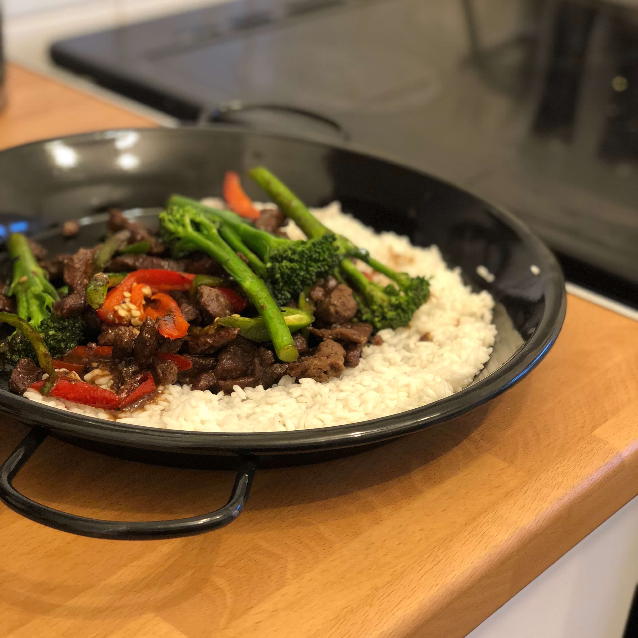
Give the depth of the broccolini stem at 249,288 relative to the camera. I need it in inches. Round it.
I'd say 26 inches.
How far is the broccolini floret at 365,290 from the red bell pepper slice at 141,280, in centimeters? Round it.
approx 13 centimeters
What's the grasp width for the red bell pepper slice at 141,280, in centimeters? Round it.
Probably around 2 centimeters.
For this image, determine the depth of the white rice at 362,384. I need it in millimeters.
Roughly 630 millimeters.
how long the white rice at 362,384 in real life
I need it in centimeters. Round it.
Around 25 centimeters, longest side.
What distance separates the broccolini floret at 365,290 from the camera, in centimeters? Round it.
Around 70 centimeters.
